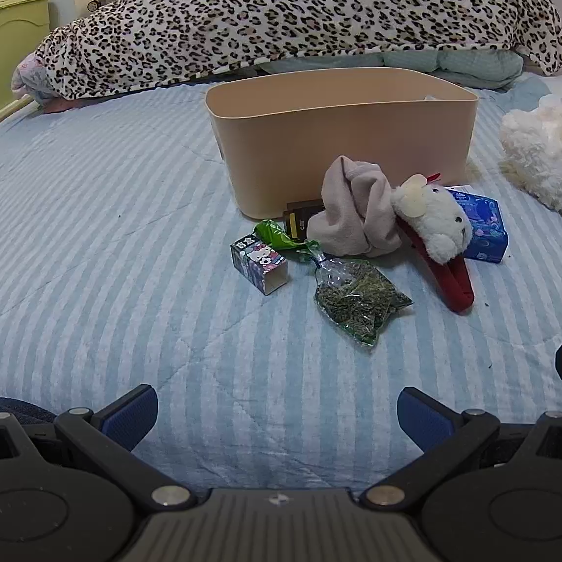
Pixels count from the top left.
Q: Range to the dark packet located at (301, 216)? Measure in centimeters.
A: 31.1 centimeters
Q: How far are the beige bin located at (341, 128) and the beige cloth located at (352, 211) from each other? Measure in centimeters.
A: 9.1 centimeters
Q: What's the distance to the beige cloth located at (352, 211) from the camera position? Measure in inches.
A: 11.0 inches
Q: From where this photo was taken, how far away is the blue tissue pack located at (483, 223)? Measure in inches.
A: 11.2 inches
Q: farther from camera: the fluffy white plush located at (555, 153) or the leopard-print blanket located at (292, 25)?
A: the leopard-print blanket
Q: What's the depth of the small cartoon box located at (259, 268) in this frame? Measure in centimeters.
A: 29.2 centimeters
